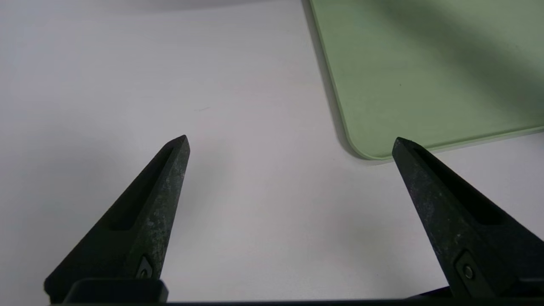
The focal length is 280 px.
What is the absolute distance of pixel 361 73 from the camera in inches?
12.91

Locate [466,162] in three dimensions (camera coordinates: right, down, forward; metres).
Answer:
(0.227, 0.009, 0.317)

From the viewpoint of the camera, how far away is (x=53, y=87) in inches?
11.41

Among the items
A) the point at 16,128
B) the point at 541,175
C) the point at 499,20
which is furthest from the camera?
the point at 499,20

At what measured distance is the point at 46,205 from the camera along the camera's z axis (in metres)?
0.262

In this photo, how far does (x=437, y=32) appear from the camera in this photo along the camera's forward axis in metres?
0.354

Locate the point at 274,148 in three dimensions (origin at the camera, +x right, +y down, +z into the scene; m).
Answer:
(0.003, -0.006, 0.298)

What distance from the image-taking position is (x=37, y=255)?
0.825ft

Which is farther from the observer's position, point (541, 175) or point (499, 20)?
point (499, 20)

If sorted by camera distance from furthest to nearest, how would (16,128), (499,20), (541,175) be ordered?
1. (499,20)
2. (541,175)
3. (16,128)

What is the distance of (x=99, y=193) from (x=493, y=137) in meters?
0.439

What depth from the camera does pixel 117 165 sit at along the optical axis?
277 millimetres

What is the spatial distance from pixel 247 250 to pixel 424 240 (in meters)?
0.189

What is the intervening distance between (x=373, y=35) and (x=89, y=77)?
33.7 centimetres

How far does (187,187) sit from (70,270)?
21.8 centimetres

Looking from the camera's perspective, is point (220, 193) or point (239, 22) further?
point (239, 22)

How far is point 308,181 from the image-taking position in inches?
11.54

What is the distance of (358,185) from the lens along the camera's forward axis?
29.8 cm

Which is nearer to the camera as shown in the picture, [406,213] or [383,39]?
[406,213]

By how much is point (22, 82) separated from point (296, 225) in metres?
0.326

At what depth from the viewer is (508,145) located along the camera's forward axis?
1.073 ft

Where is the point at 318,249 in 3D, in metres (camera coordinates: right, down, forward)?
(0.047, 0.096, 0.278)
